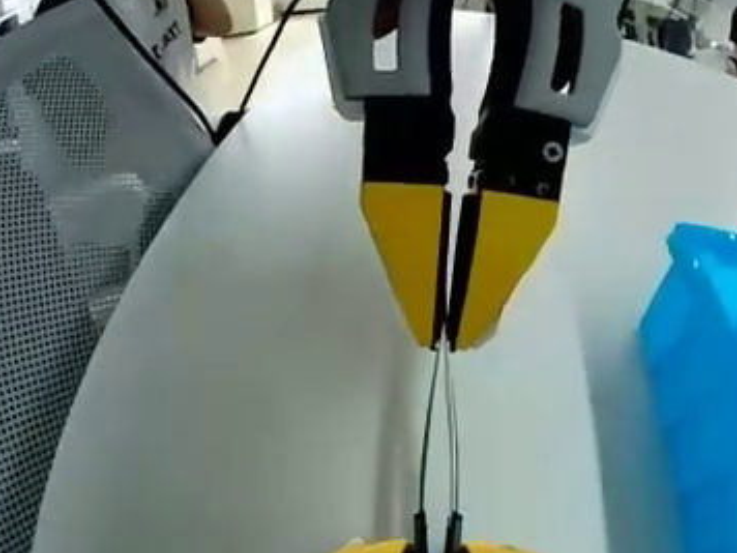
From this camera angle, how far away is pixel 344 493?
4.95 inches

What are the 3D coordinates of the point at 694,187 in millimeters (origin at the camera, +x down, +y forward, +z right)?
(-75, 246, 226)

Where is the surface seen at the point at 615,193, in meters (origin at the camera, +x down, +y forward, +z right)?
(-0.056, 0.236, 0.148)

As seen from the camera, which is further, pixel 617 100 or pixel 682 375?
pixel 617 100

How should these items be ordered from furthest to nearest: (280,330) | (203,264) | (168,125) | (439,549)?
(168,125) > (203,264) > (280,330) > (439,549)

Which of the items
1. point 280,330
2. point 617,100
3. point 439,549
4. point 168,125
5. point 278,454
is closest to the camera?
point 439,549

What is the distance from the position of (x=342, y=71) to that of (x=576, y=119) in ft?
0.196

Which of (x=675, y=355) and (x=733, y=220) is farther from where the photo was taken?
(x=733, y=220)

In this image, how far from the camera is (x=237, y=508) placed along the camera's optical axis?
0.124 m

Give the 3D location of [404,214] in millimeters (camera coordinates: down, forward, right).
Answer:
(-15, 107, 9)

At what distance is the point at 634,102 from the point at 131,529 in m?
0.494

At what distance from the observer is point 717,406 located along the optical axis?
0.097 m

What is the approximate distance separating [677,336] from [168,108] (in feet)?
1.028

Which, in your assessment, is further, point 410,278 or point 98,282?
point 98,282

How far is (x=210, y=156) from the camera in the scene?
29.6 centimetres

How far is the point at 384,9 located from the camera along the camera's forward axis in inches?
3.94

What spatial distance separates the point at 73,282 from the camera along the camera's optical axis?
197 mm

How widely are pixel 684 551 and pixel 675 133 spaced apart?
358 millimetres

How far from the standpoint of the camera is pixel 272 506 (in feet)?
0.407

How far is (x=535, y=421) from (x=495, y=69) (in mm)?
114

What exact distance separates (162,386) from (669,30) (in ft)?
8.740

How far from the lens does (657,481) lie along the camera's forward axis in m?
0.115

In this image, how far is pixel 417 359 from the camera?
0.160 meters
